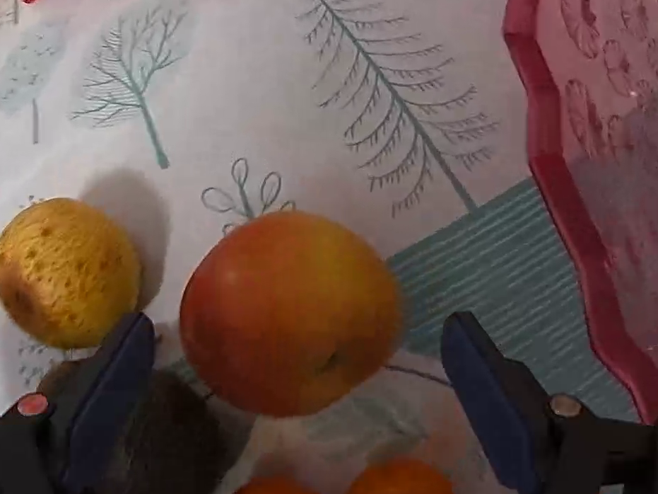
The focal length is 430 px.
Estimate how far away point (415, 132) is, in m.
0.173
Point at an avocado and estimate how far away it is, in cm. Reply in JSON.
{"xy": [162, 461], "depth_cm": 12.7}
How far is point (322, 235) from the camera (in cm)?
12.0
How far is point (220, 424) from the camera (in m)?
0.164
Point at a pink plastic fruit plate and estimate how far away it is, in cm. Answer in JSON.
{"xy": [600, 30], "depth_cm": 12.5}
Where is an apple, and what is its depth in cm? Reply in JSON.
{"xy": [288, 313], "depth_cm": 11.0}
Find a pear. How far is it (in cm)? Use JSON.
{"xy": [62, 270], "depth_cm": 14.6}
